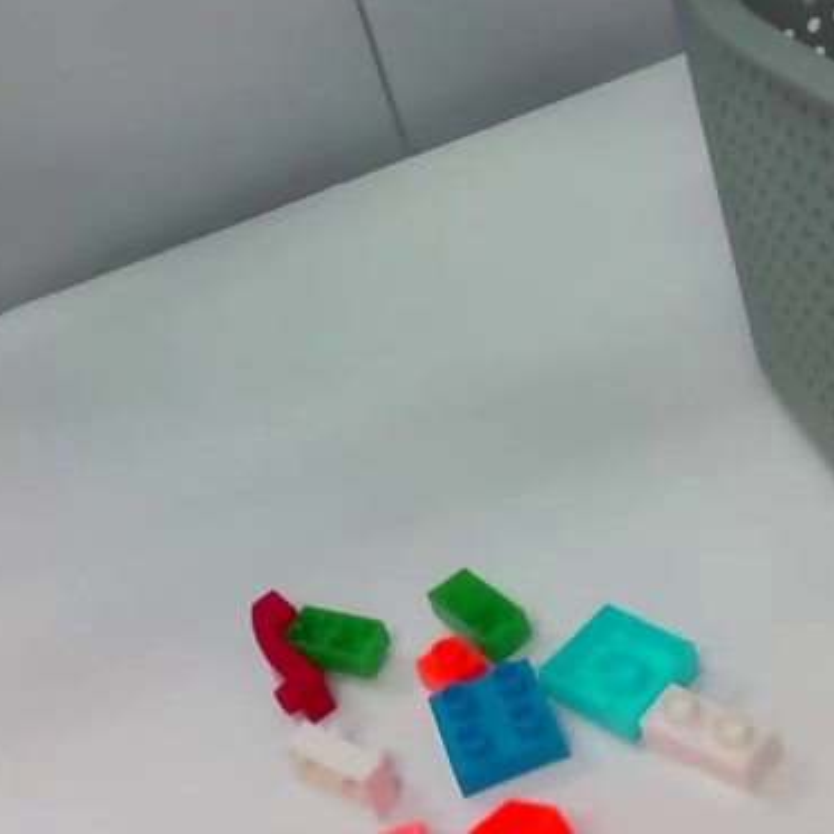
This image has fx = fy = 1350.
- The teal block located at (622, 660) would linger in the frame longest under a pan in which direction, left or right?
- right
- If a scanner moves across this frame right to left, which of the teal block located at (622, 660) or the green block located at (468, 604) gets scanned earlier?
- the teal block
